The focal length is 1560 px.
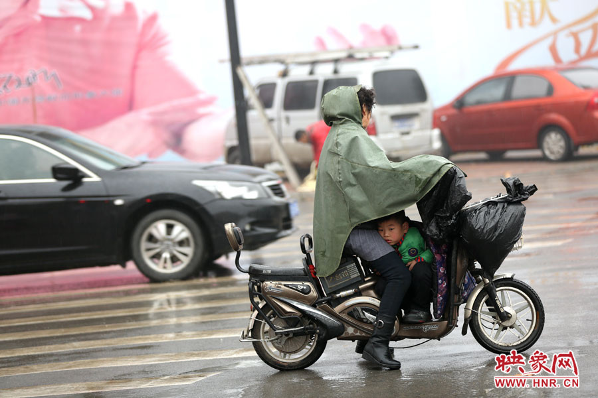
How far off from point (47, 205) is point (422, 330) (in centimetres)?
734

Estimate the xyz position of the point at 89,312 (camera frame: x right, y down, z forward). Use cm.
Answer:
(-192, 105, 1430)

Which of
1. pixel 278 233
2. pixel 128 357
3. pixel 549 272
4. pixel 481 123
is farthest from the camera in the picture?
pixel 481 123

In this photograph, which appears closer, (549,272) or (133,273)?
(549,272)

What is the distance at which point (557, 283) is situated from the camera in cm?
1330

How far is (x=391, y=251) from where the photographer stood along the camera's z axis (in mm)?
9381

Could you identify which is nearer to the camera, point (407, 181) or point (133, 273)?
point (407, 181)

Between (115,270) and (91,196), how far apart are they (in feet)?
10.7

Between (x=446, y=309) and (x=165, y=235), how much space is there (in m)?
7.26

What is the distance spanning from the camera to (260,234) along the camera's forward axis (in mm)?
16481

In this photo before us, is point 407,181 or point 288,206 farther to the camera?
point 288,206

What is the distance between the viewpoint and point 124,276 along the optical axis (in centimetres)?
1795

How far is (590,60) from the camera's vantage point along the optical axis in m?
35.1

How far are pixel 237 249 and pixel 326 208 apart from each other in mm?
615

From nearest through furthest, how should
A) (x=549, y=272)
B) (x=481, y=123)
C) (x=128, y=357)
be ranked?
(x=128, y=357) < (x=549, y=272) < (x=481, y=123)

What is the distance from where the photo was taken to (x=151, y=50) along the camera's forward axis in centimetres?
3475

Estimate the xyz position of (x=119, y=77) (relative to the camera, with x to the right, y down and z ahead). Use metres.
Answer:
(-3.98, -2.71, 34.64)

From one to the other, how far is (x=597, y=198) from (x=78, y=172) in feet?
29.6

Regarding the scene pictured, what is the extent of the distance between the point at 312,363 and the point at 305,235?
0.83 metres

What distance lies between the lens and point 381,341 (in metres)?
9.42

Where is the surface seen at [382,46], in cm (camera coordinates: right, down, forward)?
(188, -346, 3519)

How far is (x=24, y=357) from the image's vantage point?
11.7 meters

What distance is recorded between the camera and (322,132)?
30.5 meters
